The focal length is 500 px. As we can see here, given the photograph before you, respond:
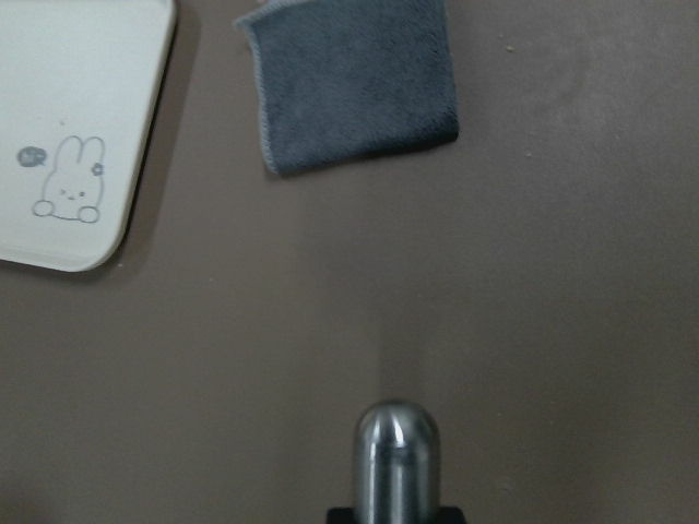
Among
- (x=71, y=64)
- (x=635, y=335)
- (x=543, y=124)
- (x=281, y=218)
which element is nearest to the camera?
(x=635, y=335)

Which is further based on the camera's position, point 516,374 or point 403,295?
point 403,295

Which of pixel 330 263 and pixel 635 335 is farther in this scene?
pixel 330 263

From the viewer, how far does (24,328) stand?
1.184ft

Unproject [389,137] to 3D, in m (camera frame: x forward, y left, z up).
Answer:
(0.297, -0.023, 0.073)

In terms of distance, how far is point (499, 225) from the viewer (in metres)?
0.28

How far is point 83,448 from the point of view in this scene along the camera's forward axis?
1.095 feet

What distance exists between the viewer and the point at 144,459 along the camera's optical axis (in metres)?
0.32

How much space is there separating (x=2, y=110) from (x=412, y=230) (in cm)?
34.4

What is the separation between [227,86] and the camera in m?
0.35

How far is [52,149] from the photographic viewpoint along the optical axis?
1.240ft

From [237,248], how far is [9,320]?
187 millimetres

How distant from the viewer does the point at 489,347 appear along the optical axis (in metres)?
0.28

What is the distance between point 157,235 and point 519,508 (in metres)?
0.28

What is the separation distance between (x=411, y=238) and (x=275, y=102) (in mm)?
124

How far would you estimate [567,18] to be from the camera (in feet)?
0.96

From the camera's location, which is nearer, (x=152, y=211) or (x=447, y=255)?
(x=447, y=255)

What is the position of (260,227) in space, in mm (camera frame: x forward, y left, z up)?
(324, 58, 21)

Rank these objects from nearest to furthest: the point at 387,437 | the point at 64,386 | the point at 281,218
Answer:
the point at 387,437 < the point at 281,218 < the point at 64,386

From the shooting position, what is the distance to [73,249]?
0.36 meters

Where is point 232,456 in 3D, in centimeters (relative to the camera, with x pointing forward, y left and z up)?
(30.6, 7.2, -11.9)

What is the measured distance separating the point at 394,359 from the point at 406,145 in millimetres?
128

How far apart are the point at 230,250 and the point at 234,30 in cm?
15.7
